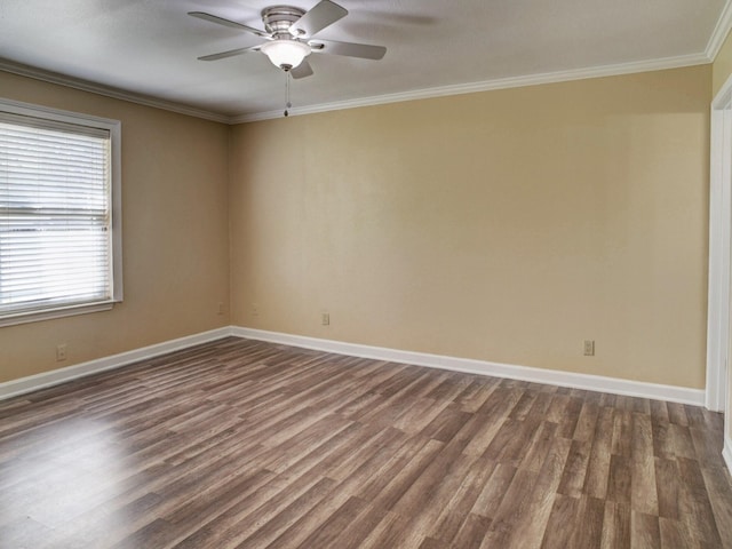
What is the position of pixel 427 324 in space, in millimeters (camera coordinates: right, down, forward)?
(583, 474, 4688)

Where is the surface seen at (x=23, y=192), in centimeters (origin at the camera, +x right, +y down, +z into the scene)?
(-267, -64, 383)

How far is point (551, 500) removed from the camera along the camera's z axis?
239cm

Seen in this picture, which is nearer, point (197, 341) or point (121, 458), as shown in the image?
point (121, 458)

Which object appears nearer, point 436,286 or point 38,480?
point 38,480

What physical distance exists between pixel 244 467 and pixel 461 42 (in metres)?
2.97

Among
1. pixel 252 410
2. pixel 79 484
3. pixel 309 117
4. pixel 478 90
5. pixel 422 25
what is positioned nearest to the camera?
pixel 79 484

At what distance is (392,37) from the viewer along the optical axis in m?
3.19

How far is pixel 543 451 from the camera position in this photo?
2918mm

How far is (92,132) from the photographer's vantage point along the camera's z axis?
14.0 ft

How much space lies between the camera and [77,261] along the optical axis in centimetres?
426

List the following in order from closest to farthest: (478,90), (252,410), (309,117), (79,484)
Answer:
(79,484) < (252,410) < (478,90) < (309,117)

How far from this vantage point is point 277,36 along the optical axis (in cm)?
283

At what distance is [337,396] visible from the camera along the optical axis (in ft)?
12.6

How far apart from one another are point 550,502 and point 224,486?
5.30 feet

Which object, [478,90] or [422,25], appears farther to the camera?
[478,90]

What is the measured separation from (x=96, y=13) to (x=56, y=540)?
107 inches

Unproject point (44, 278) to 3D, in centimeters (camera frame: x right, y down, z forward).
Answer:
(-263, 3, 403)

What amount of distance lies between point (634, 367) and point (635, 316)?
15.9 inches

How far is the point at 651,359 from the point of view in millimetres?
3781

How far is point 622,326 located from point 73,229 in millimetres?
4594

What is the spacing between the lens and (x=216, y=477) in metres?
2.60

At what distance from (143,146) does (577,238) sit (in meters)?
4.05
